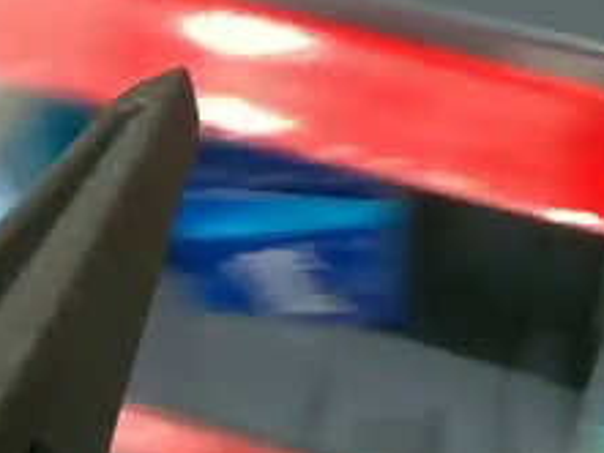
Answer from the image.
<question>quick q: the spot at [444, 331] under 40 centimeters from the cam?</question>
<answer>no</answer>
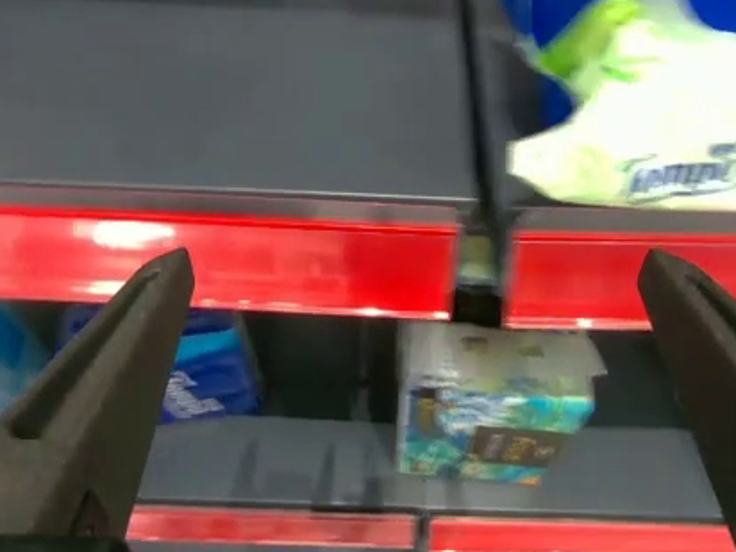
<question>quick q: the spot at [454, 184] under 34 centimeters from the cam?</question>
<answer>yes</answer>
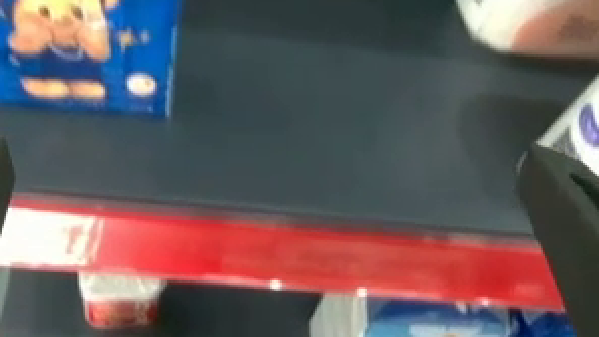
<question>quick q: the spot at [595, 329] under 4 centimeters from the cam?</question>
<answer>no</answer>
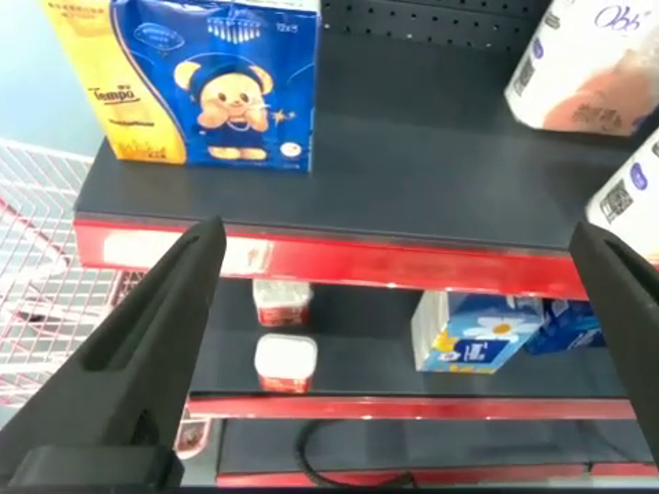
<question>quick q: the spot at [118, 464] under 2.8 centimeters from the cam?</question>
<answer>no</answer>
